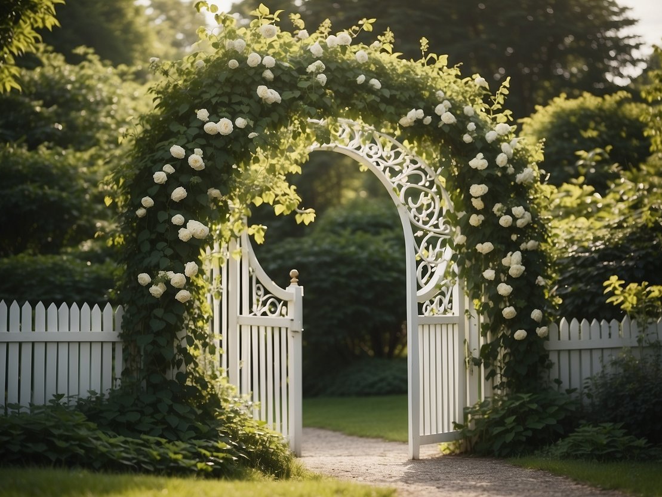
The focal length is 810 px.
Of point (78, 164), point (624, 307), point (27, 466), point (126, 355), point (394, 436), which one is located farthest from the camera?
point (78, 164)

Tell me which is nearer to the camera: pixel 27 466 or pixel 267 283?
pixel 27 466

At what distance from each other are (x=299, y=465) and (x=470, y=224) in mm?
2601

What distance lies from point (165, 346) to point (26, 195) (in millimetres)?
7025

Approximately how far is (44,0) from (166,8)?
26374 mm

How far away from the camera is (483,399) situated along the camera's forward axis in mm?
7369

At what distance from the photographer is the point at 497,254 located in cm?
719

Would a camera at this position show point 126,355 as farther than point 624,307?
No

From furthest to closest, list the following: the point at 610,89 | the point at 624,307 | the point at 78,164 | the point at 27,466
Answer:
1. the point at 610,89
2. the point at 78,164
3. the point at 624,307
4. the point at 27,466

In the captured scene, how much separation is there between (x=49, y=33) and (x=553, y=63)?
11.4 m

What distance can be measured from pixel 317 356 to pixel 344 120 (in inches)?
327

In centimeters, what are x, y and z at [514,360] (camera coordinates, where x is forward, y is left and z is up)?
(711, -162, -98)

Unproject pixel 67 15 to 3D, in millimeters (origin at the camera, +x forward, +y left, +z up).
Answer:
(19252, 6318, 5580)

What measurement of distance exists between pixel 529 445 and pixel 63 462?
151 inches

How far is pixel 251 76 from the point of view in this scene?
6.54 meters

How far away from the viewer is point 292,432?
269 inches

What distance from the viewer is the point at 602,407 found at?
6.95 meters

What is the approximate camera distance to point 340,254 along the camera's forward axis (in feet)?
46.9

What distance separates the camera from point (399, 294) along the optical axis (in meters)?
14.4

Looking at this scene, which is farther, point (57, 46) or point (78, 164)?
point (57, 46)

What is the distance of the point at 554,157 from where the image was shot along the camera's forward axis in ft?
44.4

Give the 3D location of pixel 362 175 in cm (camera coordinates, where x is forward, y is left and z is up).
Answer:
(2186, -86, 198)

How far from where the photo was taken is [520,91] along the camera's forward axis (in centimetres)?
1795
